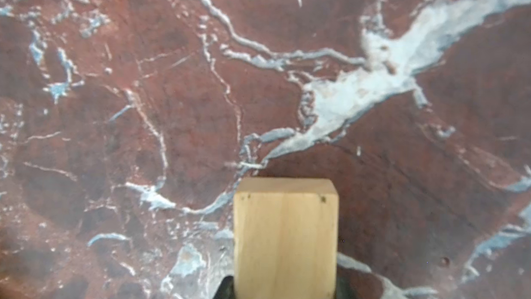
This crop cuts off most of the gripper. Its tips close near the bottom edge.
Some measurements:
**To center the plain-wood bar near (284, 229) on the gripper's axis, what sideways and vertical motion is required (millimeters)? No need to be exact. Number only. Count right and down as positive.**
+0, -27

